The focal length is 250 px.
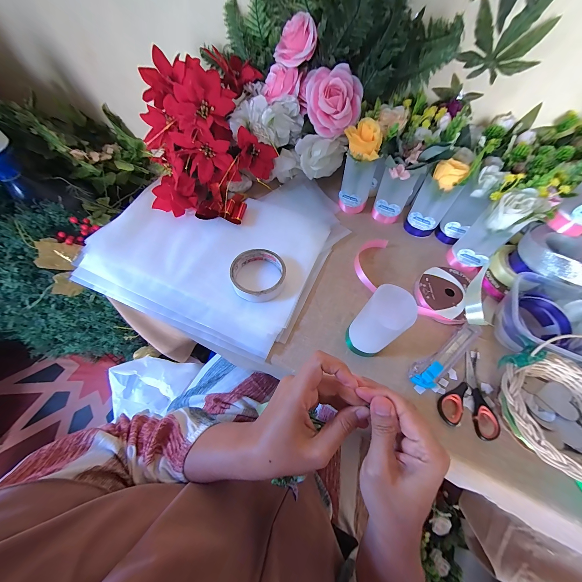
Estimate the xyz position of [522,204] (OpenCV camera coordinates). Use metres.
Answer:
(0.306, -0.115, 0.328)

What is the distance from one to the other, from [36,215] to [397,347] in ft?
3.121

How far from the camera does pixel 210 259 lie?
0.426m

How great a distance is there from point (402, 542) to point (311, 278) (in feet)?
1.031

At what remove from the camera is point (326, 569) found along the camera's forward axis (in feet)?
0.842

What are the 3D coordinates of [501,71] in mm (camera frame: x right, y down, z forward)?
(320, -333, 377)

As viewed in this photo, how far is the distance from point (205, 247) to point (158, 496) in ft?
1.117

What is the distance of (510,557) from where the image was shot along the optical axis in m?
0.482

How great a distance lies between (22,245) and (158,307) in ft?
1.957

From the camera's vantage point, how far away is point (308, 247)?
1.464ft

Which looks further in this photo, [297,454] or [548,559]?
[548,559]

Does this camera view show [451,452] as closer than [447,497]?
Yes

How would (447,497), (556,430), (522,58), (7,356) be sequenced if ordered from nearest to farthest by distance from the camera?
(556,430) → (522,58) → (447,497) → (7,356)

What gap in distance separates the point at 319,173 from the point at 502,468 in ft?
1.696

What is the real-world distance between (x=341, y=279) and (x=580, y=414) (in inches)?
13.45

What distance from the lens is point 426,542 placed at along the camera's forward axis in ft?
1.851

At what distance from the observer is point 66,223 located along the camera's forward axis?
2.337ft

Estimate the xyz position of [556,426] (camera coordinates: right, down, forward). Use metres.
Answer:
(0.321, 0.164, 0.299)

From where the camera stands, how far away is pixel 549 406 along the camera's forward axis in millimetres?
308

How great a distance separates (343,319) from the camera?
386 millimetres

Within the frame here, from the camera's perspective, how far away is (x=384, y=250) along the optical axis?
1.474 feet

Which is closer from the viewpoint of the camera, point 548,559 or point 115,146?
point 548,559

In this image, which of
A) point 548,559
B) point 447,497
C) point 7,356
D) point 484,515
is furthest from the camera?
point 7,356
